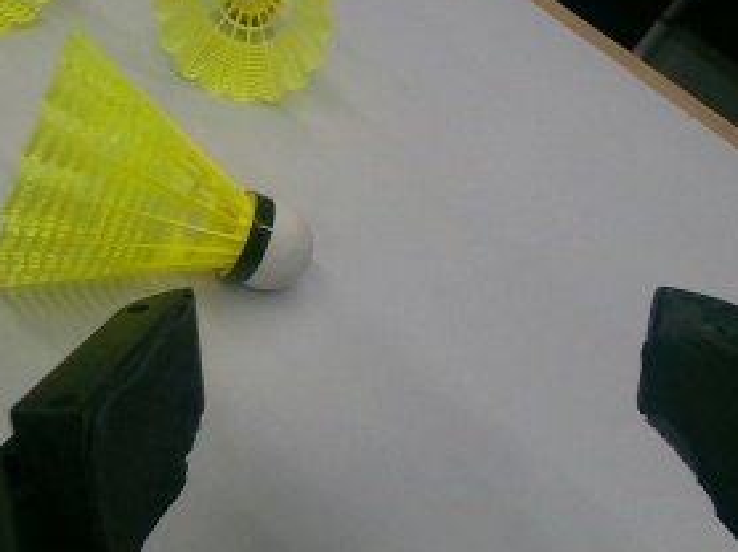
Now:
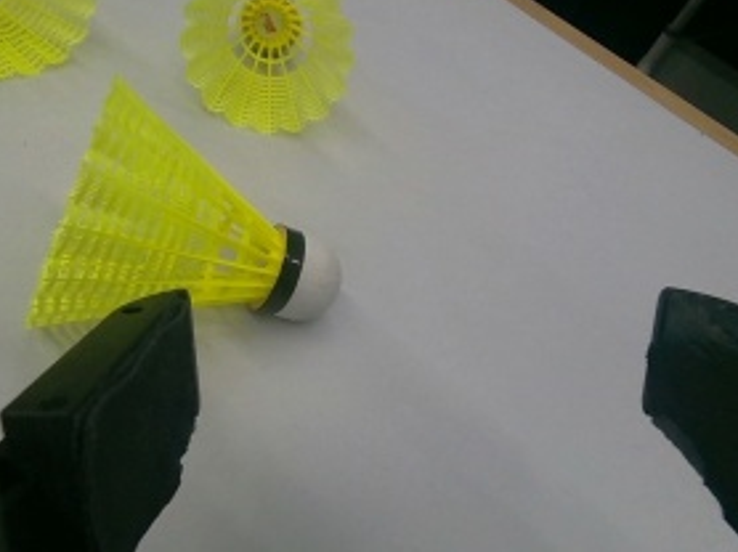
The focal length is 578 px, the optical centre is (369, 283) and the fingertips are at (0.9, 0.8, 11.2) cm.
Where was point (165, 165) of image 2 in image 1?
[125, 122]
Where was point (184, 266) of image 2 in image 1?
[145, 228]
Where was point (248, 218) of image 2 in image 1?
[215, 182]
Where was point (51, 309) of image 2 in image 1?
[4, 268]
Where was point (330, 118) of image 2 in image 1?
[309, 87]
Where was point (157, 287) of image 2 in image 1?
[118, 250]
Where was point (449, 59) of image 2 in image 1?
[436, 33]
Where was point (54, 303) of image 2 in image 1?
[6, 263]
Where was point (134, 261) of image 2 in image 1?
[90, 220]
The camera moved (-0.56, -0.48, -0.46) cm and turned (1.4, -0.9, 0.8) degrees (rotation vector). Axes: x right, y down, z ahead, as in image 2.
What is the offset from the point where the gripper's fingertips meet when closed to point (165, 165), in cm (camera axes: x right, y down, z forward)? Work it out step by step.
Same point in image 1: (125, 122)
Lens distortion: small
Corrected for the turn = (125, 122) rotated by (-1.4, 0.9, -0.8) degrees = (135, 141)
Disparity in x = 135 - 165 = -30 px
Pixels from centre = 135 - 369 = -234 px
Depth = (focal length × move right - pixels from centre × move ahead) / disparity = (578 × (-0.56) - (-234) × (-0.46)) / (-30) = (-323.68 - 107.64) / (-30) = -431.32 / (-30) = 14.4 cm
Right of the camera = (x - centre x) × depth / focal length = (165 - 369) × 14.4 / 578 = -5.1 cm
Down from the camera = (y - centre y) × depth / focal length = (165 - 283) × 14.4 / 578 = -2.9 cm
From the fingertips = (right, down, depth) - fingertips = (-5.1, -2.9, 14.4) - (0.9, 0.8, 11.2) = (-6.0, -3.7, 3.2) cm
Would the fingertips close on that exact spot? no
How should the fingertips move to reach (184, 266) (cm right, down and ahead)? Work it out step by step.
Same point in image 1: (145, 228)
Lens distortion: small
Corrected for the turn = (145, 228) rotated by (-1.4, 0.9, -0.8) degrees = (155, 246)
Disparity in x = 155 - 184 = -29 px
Pixels from centre = 155 - 369 = -214 px
Depth = (focal length × move right - pixels from centre × move ahead) / disparity = (578 × (-0.56) - (-214) × (-0.46)) / (-29) = (-323.68 - 98.44) / (-29) = -422.12 / (-29) = 14.6 cm
Right of the camera = (x - centre x) × depth / focal length = (184 - 369) × 14.6 / 578 = -4.7 cm
Down from the camera = (y - centre y) × depth / focal length = (266 - 283) × 14.6 / 578 = -0.4 cm
From the fingertips = (right, down, depth) - fingertips = (-4.7, -0.4, 14.6) - (0.9, 0.8, 11.2) = (-5.6, -1.2, 3.4) cm
Would the fingertips close on that exact spot? no
